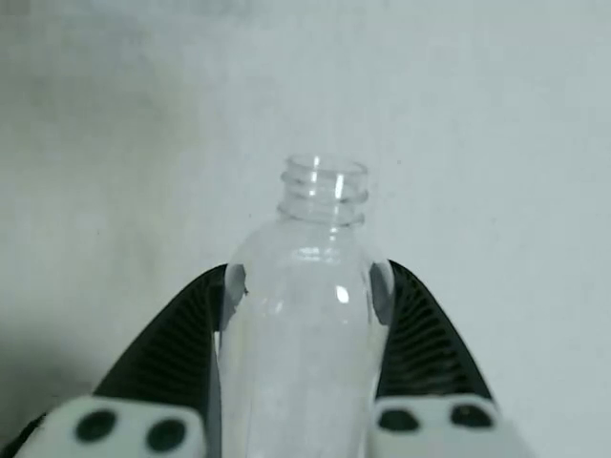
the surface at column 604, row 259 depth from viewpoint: 28.4 cm
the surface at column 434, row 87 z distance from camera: 23.7 cm
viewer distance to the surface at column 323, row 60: 22.4 cm
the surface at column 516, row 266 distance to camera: 26.9 cm
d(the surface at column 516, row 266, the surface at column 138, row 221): 22.3 cm
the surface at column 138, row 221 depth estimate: 22.1 cm
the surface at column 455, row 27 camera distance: 23.4 cm
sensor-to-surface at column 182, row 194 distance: 22.3 cm
